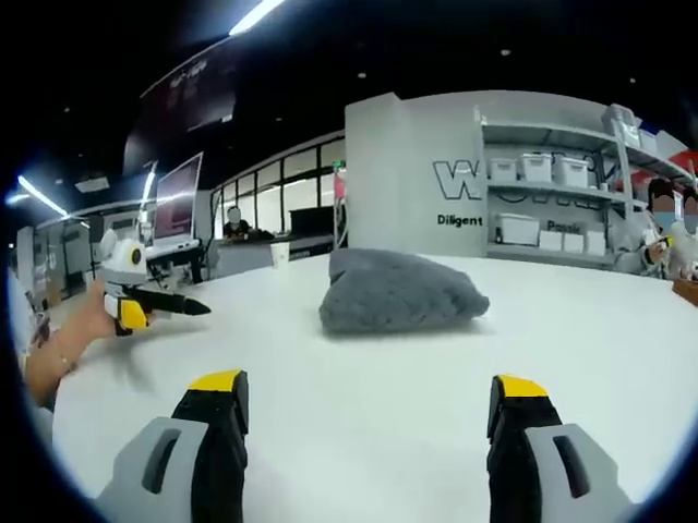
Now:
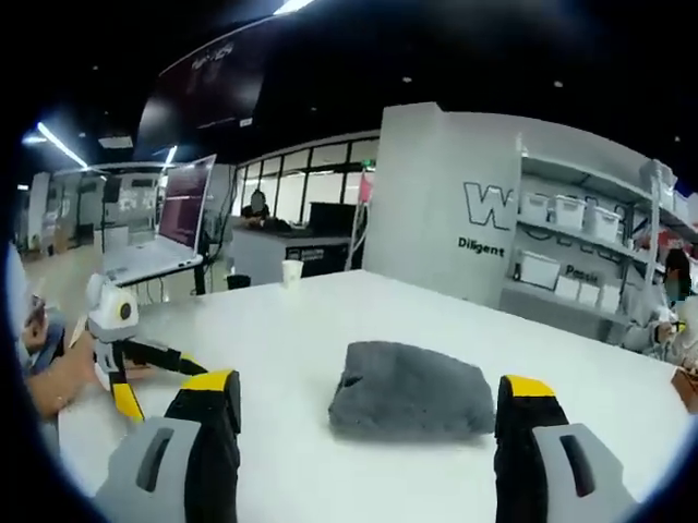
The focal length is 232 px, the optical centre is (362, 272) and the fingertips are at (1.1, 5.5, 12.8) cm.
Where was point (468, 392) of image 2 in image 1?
[448, 276]
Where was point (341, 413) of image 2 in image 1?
[332, 304]
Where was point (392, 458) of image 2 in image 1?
[387, 347]
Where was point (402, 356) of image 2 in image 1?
[380, 255]
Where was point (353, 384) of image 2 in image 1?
[339, 278]
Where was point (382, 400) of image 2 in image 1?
[367, 288]
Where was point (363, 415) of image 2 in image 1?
[351, 302]
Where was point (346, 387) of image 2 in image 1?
[333, 284]
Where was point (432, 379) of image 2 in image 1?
[411, 267]
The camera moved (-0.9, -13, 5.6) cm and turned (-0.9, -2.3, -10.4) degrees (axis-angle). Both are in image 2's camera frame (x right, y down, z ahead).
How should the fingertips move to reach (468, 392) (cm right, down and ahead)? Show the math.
Match in image 1: (448, 276)
Lens distortion: too large to triangulate
Depth by eye ≈ 23.4 cm
Right of the camera ≈ 13.0 cm
Down from the camera ≈ 14.8 cm
Offset = (right, down, depth) - fingertips = (13.0, 14.8, 23.4) - (1.1, 5.5, 12.8) = (11.9, 9.3, 10.6) cm
Is that point where the fingertips would close? no
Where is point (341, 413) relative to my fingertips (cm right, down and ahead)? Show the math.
Match in image 1: (332, 304)
Lens distortion: too large to triangulate
Depth by eye ≈ 22.6 cm
Right of the camera ≈ -2.3 cm
Down from the camera ≈ 16.0 cm
Offset = (right, down, depth) - fingertips = (-2.3, 16.0, 22.6) - (1.1, 5.5, 12.8) = (-3.4, 10.5, 9.8) cm
Is that point where the fingertips would close? no
